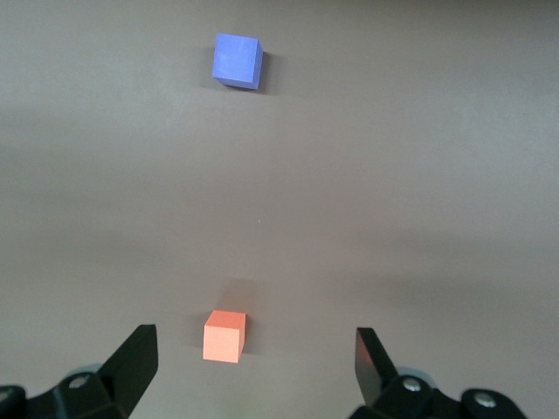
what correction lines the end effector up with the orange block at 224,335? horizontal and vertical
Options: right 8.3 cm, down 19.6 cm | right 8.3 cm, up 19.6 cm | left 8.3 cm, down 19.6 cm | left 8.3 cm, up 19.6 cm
left 8.3 cm, down 19.6 cm
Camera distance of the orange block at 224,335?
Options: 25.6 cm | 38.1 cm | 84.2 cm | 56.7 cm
56.7 cm
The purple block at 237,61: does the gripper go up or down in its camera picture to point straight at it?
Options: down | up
up
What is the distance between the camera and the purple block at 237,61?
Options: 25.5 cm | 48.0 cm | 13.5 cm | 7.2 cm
48.0 cm
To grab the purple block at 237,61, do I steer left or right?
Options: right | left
left
